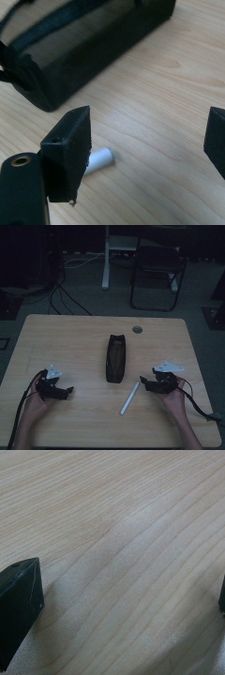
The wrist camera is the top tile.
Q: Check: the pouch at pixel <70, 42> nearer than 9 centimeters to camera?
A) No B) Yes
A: A
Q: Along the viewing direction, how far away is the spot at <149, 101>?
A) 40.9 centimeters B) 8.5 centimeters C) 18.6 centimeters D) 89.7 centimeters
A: C
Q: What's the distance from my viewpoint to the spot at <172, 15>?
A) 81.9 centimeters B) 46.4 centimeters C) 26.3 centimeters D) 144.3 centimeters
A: C
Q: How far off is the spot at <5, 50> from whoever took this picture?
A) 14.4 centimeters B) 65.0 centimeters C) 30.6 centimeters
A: A
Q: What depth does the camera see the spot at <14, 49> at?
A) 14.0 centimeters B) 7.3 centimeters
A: A
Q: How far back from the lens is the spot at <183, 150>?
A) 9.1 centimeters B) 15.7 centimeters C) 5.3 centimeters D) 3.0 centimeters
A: B
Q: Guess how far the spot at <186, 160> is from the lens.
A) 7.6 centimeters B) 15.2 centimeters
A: B
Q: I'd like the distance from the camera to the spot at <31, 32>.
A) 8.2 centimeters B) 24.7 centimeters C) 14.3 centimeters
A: C
